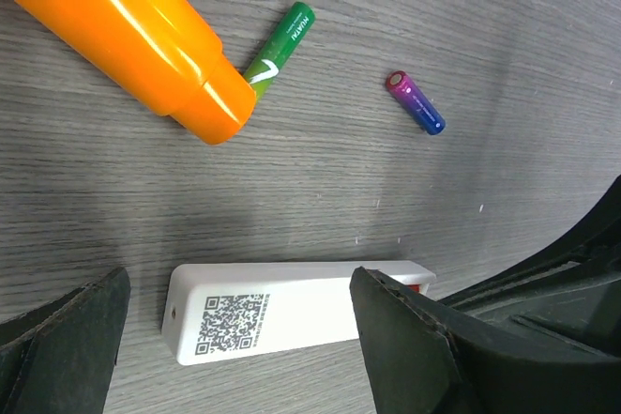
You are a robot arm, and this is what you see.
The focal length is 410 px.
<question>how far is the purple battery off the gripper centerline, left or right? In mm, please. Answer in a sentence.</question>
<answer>The horizontal offset in the image from the tool tip to the purple battery is 73 mm to the right.</answer>
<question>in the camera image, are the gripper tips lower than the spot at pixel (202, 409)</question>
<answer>No.</answer>
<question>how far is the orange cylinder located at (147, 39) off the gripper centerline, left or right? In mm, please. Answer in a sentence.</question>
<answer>The horizontal offset in the image from the tool tip to the orange cylinder located at (147, 39) is 25 mm to the left.</answer>
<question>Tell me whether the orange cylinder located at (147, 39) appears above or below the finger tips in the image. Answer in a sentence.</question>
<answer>In the image, the orange cylinder located at (147, 39) is above the finger tips.</answer>
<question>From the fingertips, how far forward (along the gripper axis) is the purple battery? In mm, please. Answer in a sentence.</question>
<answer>Along where the gripper points, the separation between its tips and the purple battery is 90 mm.</answer>
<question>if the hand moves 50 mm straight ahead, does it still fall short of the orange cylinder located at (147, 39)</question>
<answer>no</answer>
